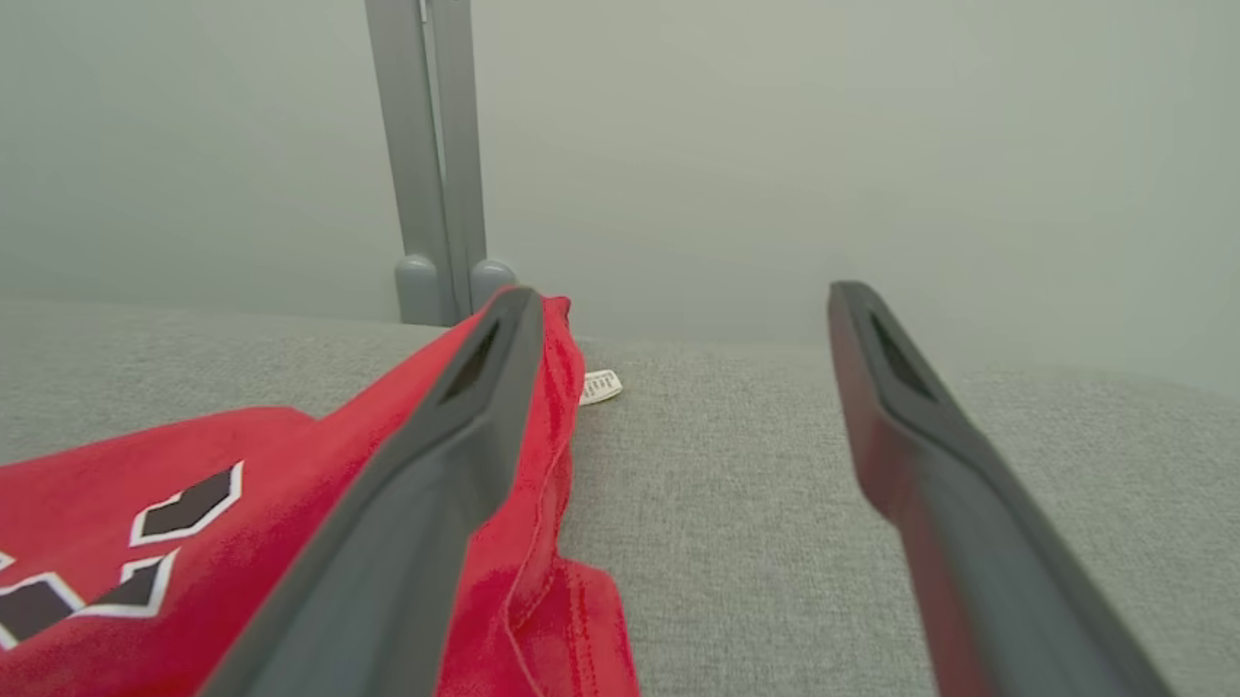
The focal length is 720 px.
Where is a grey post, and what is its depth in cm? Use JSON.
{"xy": [412, 19], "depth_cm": 54.0}
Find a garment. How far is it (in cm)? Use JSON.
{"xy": [18, 543], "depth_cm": 20.8}
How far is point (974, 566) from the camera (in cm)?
6.6
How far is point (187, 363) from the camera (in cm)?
31.9
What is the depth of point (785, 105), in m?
0.556
